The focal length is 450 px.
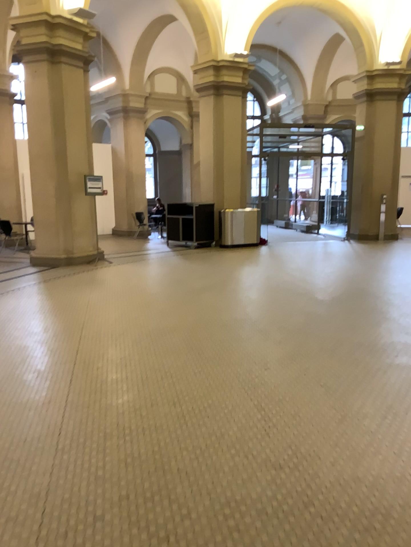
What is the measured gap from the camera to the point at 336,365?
3.85 m

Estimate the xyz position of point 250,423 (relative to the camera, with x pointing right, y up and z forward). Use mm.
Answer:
(284, -977, 2922)

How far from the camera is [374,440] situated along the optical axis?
272 centimetres

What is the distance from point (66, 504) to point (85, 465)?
1.01 feet

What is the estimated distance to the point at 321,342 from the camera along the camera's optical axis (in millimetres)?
4418

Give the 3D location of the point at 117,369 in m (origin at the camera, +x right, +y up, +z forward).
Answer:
(-0.75, -0.83, 3.82)

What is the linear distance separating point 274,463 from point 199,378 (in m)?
1.23

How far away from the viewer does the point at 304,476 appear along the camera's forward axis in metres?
2.38

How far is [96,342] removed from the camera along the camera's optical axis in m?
4.47

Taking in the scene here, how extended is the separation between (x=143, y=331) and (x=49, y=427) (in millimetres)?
1955

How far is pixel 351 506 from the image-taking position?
7.07 feet

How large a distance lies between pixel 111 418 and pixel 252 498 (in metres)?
1.17

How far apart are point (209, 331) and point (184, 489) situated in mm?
2560

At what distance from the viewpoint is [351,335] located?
459cm

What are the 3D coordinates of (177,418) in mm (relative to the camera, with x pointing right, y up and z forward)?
(-189, -969, 2984)

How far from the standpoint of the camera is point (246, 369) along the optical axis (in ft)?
12.4

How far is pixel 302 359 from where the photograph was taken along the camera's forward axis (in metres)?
4.00
